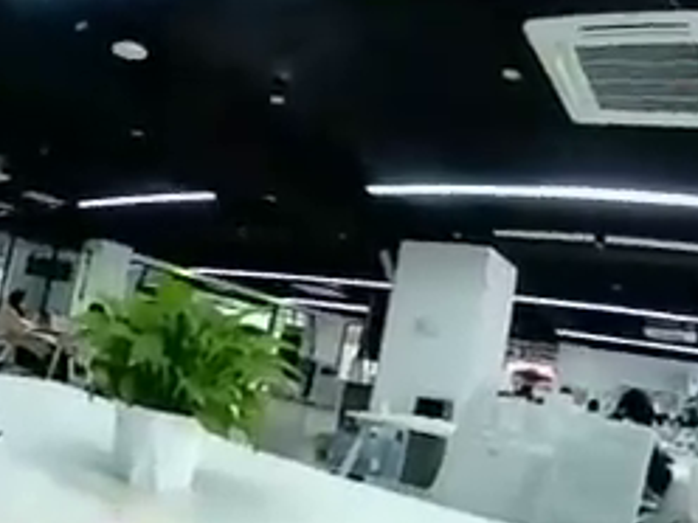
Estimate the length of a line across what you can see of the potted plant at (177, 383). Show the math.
True span ≈ 26.7 cm
Edges: (117, 402), (279, 352)
Span in pixels = √((279 − 117)² + (402 − 352)²) = 170 px
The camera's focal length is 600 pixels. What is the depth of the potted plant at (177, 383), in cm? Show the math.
Distance from the camera = focal length × true span / span in pixels = 600 × 26.7 / 170 = 94.2 cm
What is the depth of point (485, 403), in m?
1.261
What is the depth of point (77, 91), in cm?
392.8
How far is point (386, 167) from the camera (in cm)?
428.2
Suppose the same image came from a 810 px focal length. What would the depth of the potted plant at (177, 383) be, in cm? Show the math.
Distance from the camera = focal length × true span / span in pixels = 810 × 26.7 / 170 = 127.2 cm
